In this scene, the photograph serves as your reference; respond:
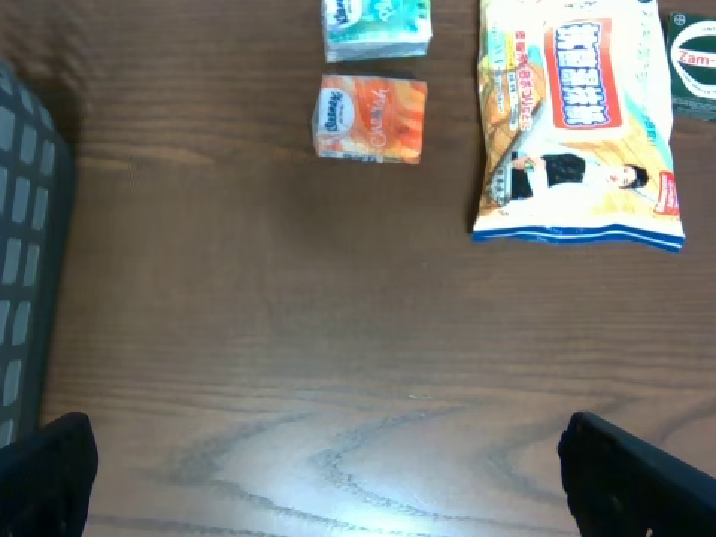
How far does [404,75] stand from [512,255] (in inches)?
5.98

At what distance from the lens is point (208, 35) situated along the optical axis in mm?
358

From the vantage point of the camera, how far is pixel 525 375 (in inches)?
13.22

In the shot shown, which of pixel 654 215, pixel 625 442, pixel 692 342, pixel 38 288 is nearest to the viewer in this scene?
pixel 625 442

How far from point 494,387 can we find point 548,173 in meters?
0.144

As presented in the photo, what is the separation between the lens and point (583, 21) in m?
0.333

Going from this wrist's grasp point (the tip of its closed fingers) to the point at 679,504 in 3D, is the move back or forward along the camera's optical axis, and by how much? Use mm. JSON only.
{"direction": "back", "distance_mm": 29}

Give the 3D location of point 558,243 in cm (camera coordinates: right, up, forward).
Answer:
(13.9, 1.7, 34.7)

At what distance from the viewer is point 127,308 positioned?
334mm

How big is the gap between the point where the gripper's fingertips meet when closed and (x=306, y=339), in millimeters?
242

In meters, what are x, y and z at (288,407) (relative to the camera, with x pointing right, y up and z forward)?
(-0.048, -0.096, 0.329)

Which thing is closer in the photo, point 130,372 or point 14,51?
point 130,372

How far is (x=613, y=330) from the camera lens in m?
0.341

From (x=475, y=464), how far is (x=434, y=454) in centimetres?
2.7

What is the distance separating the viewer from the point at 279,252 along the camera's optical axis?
34.1 cm

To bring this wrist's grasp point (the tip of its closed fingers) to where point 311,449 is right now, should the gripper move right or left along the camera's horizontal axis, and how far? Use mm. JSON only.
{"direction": "left", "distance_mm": 24}

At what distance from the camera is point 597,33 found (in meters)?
0.332

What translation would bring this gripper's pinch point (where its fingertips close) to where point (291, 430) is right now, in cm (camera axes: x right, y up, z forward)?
(-3.8, -7.6, 23.3)

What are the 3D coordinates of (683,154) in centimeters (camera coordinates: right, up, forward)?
(22.9, 8.1, 35.6)

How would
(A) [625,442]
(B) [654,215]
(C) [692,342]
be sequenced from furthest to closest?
(C) [692,342]
(B) [654,215]
(A) [625,442]

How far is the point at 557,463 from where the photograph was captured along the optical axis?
330 millimetres

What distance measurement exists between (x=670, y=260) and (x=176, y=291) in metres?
0.345

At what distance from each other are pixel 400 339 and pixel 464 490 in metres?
0.108

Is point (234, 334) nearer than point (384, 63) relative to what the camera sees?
Yes

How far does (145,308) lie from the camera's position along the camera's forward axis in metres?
0.334

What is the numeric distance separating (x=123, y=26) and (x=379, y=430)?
355 mm

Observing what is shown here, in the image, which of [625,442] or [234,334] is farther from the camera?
[234,334]
